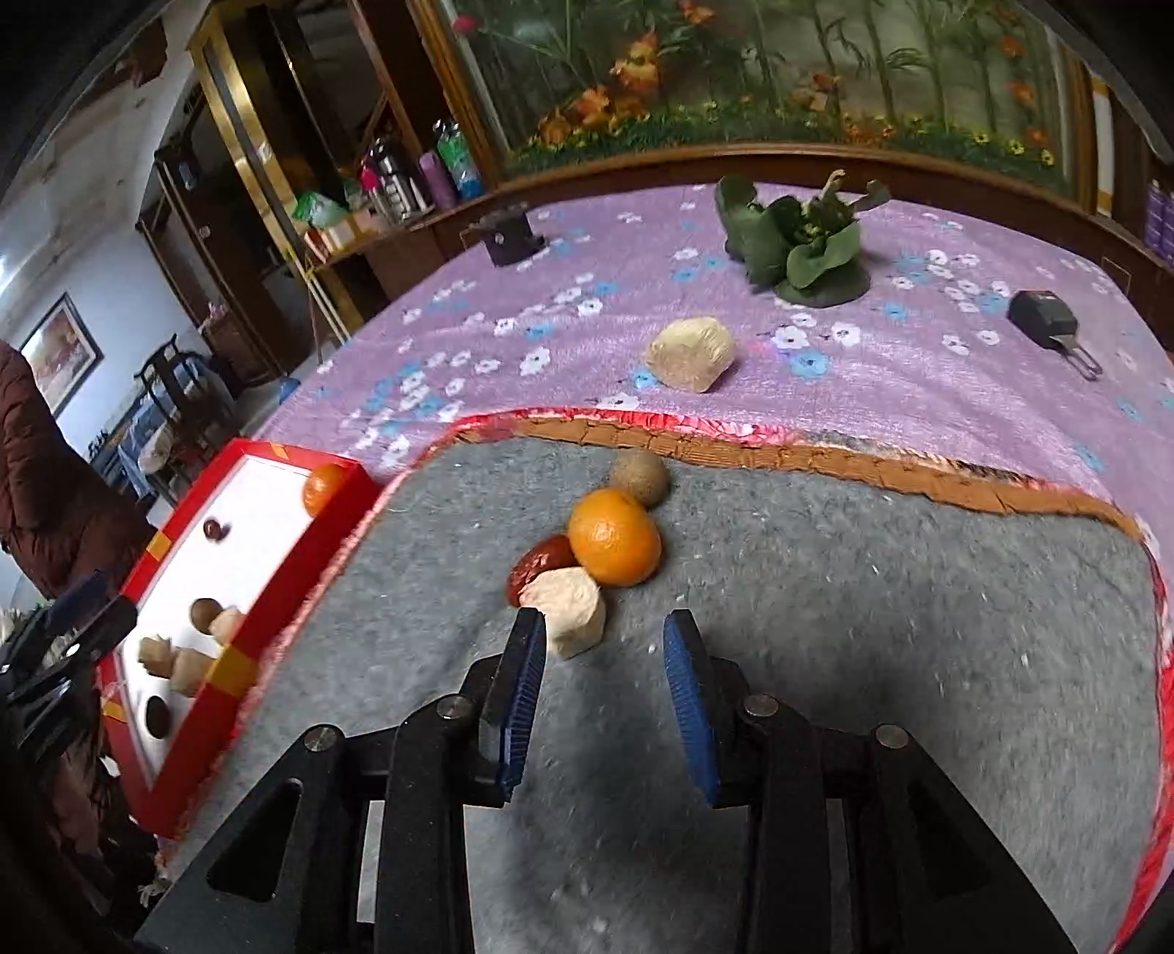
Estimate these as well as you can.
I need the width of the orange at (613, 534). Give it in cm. Around 2.7 cm.
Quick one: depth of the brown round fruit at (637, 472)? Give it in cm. Around 16.6 cm.
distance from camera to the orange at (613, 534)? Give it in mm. Around 143 mm.
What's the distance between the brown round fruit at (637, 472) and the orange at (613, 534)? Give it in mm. Around 33 mm.
